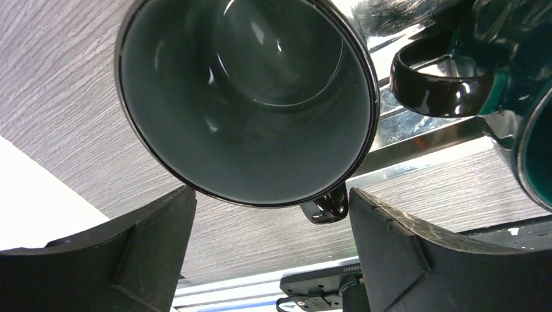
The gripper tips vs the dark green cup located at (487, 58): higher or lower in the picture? In the picture, the gripper tips appear lower than the dark green cup located at (487, 58).
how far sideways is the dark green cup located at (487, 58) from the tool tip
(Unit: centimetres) 8.5 centimetres right to line up with the dark green cup located at (487, 58).
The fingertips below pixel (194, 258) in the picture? No.
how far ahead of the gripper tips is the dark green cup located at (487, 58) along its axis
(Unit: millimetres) Approximately 17 millimetres.
